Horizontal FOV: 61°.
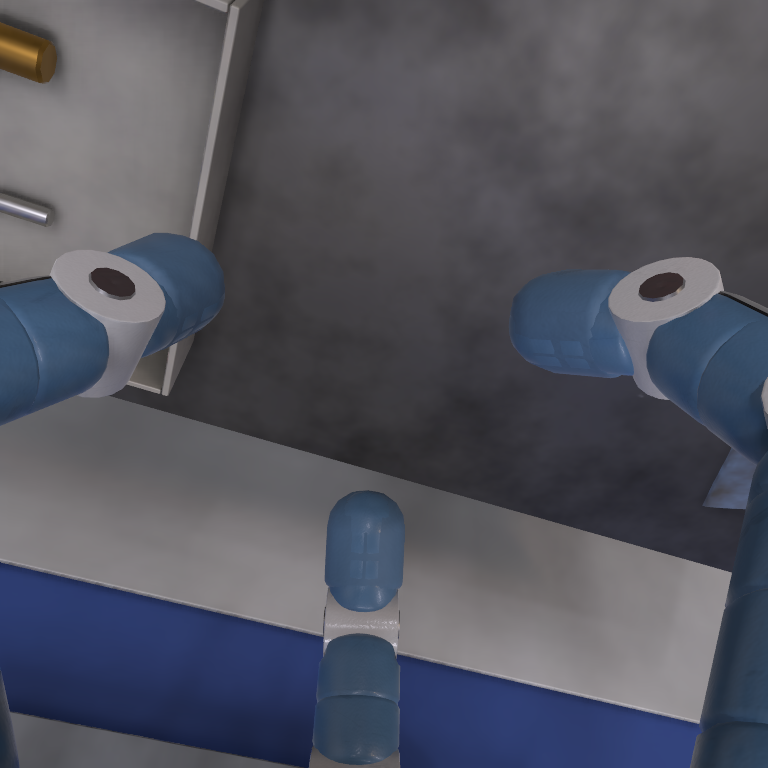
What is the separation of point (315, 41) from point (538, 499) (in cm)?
33.0

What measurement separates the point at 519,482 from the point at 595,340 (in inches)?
14.47

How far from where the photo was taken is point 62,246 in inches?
13.74

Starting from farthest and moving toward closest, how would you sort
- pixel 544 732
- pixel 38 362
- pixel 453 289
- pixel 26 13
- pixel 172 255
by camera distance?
pixel 544 732, pixel 453 289, pixel 26 13, pixel 172 255, pixel 38 362

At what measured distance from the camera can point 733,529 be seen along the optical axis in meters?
0.479

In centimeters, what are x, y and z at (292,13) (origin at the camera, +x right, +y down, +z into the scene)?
(-3.8, -15.5, 27.2)

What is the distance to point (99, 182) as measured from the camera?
32.3 cm

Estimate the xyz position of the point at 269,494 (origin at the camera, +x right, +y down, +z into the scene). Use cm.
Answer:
(-12.5, 12.1, 71.3)

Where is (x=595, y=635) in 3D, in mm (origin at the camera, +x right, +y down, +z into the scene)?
(237, 282, 730)

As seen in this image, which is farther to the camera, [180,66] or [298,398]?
[298,398]

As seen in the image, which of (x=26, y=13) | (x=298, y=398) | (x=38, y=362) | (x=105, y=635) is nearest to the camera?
(x=38, y=362)

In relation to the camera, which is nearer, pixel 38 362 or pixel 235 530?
pixel 38 362

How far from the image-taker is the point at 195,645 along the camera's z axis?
0.578 metres

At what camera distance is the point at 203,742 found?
0.526 m

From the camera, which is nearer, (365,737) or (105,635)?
(365,737)

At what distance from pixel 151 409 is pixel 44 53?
51.1 cm

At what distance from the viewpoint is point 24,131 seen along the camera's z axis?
1.012 ft

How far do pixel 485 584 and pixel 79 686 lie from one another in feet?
1.354

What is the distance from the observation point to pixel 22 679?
20.24 inches

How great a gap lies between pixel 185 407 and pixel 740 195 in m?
0.341

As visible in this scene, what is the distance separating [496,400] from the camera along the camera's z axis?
409mm

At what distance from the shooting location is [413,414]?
1.381 feet

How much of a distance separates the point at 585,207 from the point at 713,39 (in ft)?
0.277
